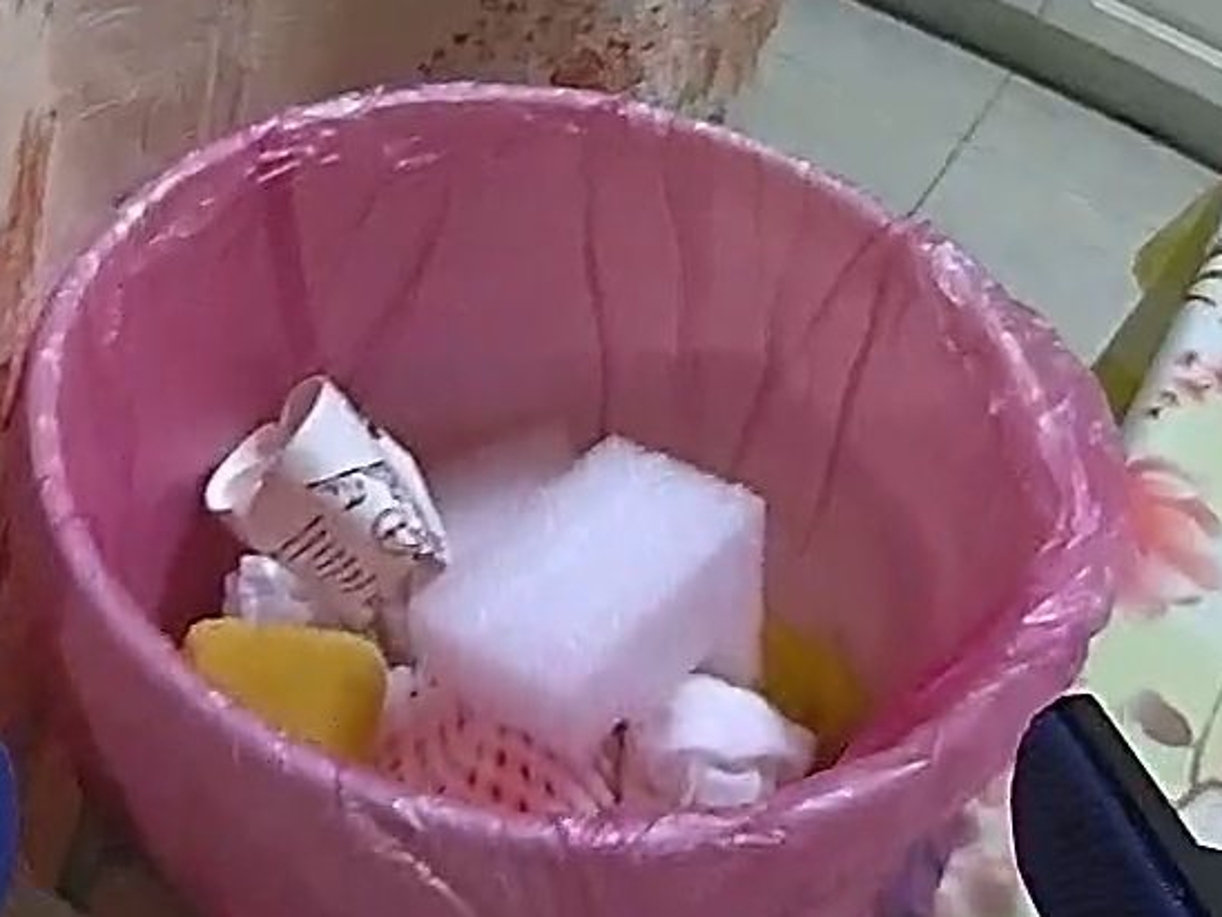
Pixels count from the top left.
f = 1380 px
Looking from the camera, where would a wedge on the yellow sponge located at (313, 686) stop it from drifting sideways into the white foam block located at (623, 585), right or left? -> Right.
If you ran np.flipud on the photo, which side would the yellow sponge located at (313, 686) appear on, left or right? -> Left.
